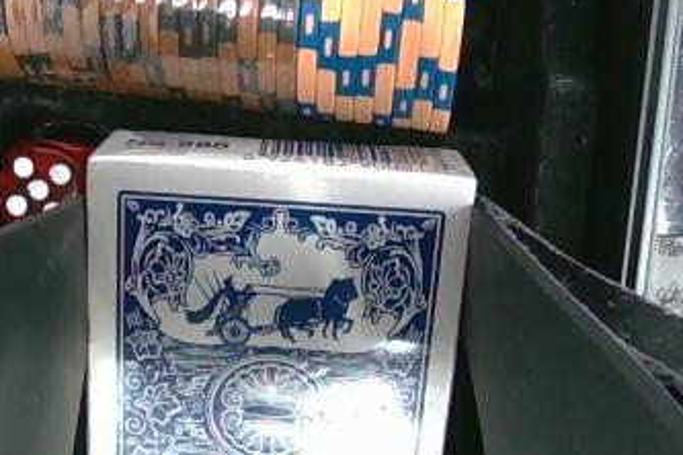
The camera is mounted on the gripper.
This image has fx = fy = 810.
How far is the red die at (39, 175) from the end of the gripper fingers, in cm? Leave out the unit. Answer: 4.8
